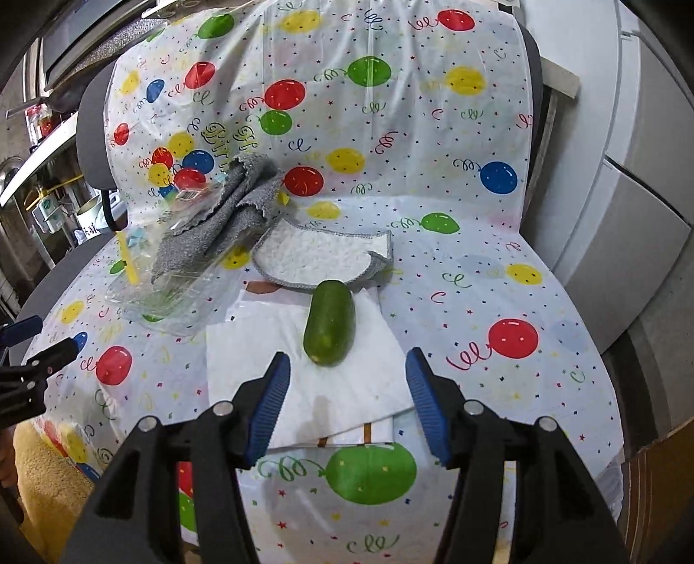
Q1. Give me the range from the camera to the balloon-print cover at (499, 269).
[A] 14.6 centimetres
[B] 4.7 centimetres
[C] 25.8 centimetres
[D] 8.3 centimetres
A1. [C] 25.8 centimetres

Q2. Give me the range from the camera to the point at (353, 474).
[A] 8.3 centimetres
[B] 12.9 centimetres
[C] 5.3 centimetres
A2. [B] 12.9 centimetres

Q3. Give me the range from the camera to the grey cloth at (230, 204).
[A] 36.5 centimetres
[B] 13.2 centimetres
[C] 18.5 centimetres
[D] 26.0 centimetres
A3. [D] 26.0 centimetres

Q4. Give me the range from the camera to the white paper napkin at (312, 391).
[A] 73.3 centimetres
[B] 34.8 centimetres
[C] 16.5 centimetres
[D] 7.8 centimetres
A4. [C] 16.5 centimetres

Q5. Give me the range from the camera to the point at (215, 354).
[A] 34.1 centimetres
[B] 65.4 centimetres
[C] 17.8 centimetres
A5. [C] 17.8 centimetres

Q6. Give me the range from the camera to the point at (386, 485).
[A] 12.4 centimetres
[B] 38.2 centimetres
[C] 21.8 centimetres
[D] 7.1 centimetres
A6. [A] 12.4 centimetres

